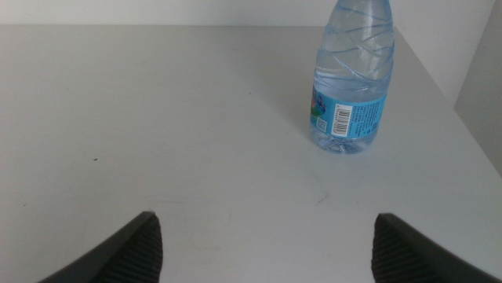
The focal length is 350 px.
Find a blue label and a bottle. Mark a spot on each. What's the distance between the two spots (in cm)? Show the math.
Blue label: at (347, 120), depth ≈ 31.1 cm
Bottle: at (354, 61), depth ≈ 28.8 cm
Offset across the image ≈ 4.6 cm
Depth offset = 31.1 − 28.8 = 2.3 cm
Total distance = √(offset across the image² + depth offset²) = √(4.6² + 2.3²) = 5.1 cm
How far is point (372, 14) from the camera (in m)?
0.270
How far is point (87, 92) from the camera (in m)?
0.434
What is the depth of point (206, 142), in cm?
36.3
